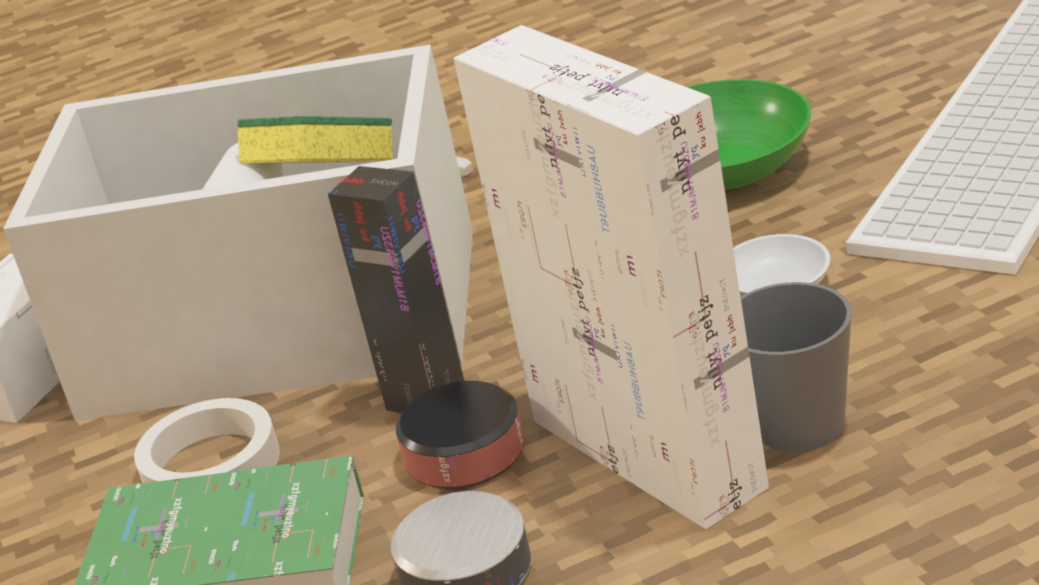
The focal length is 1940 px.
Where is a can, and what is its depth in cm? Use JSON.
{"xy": [460, 434], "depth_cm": 130.4}
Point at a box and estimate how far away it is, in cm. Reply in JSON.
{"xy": [395, 283], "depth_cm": 132.9}
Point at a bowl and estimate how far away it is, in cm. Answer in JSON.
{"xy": [779, 261], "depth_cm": 147.1}
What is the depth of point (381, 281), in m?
1.335
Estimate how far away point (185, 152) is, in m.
1.565
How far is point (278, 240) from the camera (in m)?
1.389
